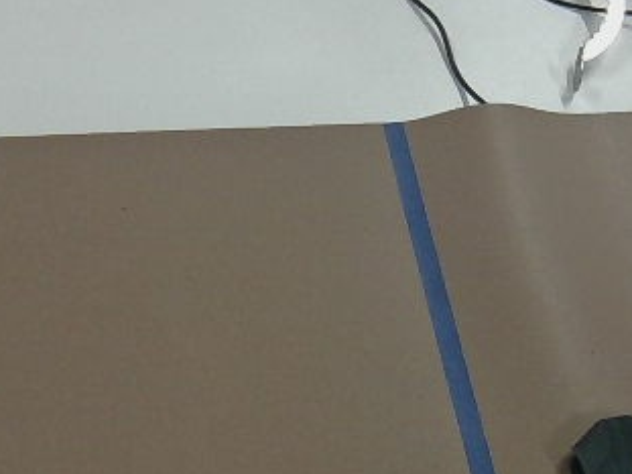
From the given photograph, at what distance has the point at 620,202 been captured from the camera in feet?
1.494

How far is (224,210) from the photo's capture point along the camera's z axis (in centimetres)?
42.5

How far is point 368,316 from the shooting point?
0.406 metres

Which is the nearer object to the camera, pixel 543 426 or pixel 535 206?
pixel 543 426

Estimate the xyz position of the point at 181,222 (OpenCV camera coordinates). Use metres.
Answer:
(-0.057, -0.006, 0.420)

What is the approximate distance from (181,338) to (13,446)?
74 millimetres

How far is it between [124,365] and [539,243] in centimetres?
19.3

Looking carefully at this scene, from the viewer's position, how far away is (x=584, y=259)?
0.435m

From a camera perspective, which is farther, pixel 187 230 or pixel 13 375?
pixel 187 230

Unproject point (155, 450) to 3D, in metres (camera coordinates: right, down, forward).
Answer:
(-0.060, 0.081, 0.366)

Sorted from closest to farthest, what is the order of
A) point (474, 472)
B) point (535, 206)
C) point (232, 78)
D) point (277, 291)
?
point (474, 472) → point (277, 291) → point (535, 206) → point (232, 78)

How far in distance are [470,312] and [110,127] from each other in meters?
0.263

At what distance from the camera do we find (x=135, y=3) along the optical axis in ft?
2.053

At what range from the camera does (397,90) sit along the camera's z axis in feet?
2.022

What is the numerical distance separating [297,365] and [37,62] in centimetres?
29.9

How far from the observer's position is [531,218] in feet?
1.451

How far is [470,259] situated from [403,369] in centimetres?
6.5

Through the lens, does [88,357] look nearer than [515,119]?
Yes

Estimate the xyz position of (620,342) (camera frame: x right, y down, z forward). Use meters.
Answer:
(0.137, 0.048, 0.414)

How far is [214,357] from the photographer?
389 mm

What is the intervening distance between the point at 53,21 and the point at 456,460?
0.388 metres

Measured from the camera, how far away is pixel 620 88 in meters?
0.645

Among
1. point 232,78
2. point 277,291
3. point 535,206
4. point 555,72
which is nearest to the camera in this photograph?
point 277,291
